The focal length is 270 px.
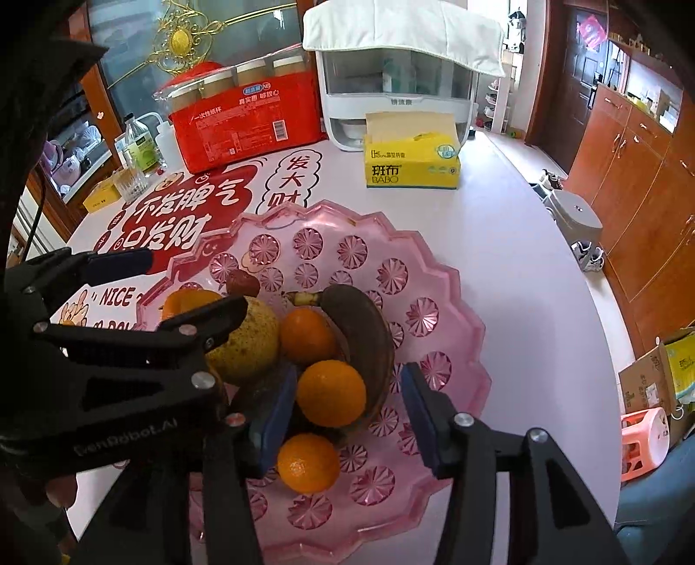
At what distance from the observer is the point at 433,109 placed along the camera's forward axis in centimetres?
31.1

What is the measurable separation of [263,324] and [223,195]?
0.305 meters

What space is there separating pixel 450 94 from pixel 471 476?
463 mm

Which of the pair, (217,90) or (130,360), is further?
(217,90)

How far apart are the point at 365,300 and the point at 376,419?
87mm

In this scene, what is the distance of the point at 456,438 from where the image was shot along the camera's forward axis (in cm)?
7.2

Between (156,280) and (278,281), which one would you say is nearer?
(278,281)

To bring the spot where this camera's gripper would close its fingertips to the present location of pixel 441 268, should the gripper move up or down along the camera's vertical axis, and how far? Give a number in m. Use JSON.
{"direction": "up", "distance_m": 0.058}

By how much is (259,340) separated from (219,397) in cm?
11.1

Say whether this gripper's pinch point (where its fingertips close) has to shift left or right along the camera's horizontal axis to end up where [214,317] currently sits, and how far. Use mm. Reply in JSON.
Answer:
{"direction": "left", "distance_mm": 59}

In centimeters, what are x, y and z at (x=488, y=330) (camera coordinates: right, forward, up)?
(13.1, 22.4, -2.9)

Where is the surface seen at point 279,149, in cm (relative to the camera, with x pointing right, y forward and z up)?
(-13.2, 44.0, 28.7)

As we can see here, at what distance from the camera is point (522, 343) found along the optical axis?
21.2 cm

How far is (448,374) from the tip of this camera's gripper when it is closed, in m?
0.068

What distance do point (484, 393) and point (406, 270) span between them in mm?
110

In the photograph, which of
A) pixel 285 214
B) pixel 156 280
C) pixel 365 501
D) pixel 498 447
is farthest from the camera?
pixel 156 280

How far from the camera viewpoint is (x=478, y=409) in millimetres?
125

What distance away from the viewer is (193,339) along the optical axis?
8.3 cm

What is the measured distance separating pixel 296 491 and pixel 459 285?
0.175 meters

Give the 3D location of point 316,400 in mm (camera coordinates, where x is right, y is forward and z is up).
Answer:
(-17, 137, -55)

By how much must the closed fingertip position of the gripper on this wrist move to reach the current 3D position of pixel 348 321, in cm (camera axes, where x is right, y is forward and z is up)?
(-0.1, 6.4, 2.0)

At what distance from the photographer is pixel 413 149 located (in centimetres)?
30.7

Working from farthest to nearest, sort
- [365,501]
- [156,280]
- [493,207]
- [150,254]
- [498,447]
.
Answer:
1. [493,207]
2. [156,280]
3. [150,254]
4. [365,501]
5. [498,447]

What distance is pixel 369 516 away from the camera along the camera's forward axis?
0.107m

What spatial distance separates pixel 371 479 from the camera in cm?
13.2

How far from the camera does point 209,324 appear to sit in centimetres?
10.0
